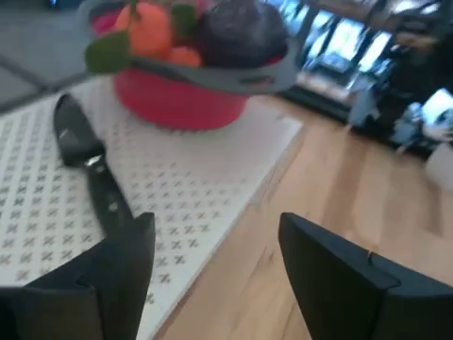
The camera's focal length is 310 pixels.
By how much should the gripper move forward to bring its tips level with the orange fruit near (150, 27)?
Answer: 5.7 in.
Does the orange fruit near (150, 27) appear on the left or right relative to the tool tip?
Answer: Left.
